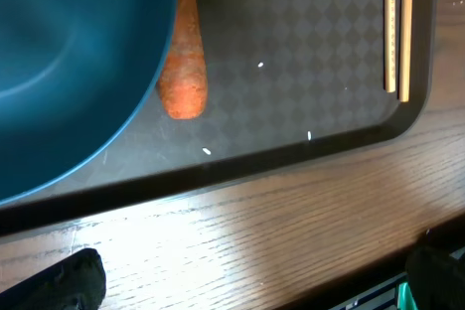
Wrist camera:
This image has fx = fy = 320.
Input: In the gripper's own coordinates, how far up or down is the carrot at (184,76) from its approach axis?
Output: Up 0.032 metres.
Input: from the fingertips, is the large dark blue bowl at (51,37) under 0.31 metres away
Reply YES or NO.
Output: YES.
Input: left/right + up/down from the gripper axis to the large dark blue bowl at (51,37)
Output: Left 0.106 metres; up 0.052 metres.
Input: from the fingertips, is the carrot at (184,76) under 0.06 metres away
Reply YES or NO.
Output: NO.
